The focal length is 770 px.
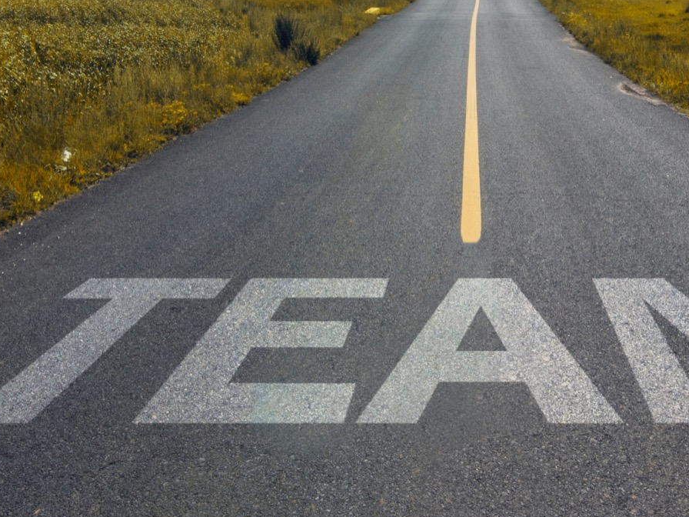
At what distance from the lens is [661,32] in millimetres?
23176

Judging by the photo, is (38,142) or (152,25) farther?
(152,25)

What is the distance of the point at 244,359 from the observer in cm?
391

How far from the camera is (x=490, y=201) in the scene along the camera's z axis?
643 cm

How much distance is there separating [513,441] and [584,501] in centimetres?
45

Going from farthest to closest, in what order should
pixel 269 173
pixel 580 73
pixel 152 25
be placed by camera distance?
1. pixel 152 25
2. pixel 580 73
3. pixel 269 173

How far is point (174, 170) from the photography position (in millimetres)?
8190

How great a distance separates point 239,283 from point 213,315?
19.9 inches

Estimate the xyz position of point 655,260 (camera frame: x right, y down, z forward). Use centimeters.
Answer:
(205, 1, 483)

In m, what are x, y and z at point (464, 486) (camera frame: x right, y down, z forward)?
(0.44, 0.84, 2.78)

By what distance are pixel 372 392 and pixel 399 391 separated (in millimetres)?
121

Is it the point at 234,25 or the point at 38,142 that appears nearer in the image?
the point at 38,142

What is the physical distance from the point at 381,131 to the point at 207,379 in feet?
20.8

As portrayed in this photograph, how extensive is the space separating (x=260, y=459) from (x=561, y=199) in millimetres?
4140

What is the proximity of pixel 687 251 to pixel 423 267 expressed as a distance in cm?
183

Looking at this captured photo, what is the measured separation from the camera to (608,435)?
9.73 feet

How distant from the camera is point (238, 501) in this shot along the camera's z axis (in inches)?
112

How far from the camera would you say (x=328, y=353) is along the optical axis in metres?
3.89

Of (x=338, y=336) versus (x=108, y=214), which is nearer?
(x=338, y=336)

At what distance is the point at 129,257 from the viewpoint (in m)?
5.60

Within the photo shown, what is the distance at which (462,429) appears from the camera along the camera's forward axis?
10.3ft

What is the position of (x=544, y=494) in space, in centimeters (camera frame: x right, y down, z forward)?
(72, 85, 268)

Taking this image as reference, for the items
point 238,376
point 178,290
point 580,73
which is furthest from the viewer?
point 580,73
